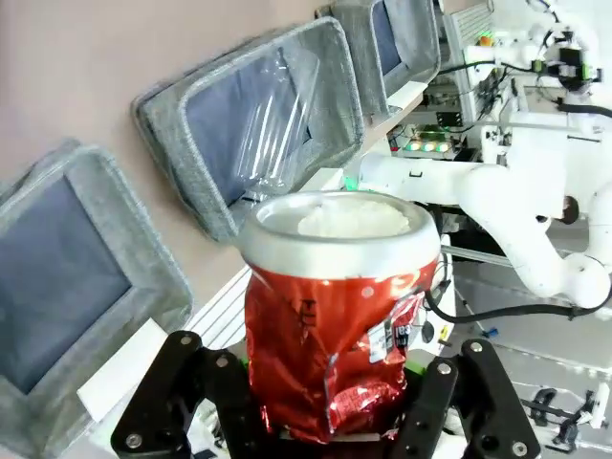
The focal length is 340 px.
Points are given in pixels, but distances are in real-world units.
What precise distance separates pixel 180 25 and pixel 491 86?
143.3cm

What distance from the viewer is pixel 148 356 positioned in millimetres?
319

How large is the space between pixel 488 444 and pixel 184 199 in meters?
0.358

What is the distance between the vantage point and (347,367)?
0.294ft

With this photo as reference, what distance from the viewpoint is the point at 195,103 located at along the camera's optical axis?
0.346 metres

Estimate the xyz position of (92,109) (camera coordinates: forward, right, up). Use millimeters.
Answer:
(266, -212, 132)

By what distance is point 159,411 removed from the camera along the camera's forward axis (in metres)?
0.082

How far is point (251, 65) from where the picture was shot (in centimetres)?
38.7

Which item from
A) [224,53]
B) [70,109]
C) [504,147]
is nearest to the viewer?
[70,109]

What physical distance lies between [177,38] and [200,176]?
0.169 m

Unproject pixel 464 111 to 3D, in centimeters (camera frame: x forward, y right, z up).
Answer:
(124.3, 61.6, 55.3)

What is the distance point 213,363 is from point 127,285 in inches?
11.57

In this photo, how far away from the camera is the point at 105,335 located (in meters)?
0.323

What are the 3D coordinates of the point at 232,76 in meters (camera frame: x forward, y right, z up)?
(0.373, -0.096, 0.204)

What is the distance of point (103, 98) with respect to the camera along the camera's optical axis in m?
0.271

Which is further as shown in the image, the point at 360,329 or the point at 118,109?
the point at 118,109

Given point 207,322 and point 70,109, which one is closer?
point 70,109

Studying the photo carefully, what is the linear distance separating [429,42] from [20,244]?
0.749 meters

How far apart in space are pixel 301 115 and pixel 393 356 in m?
0.443

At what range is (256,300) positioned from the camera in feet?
0.322

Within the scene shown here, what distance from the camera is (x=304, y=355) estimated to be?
0.294 feet

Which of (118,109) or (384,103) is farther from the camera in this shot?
(384,103)

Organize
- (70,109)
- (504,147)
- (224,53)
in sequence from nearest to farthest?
(70,109) → (224,53) → (504,147)
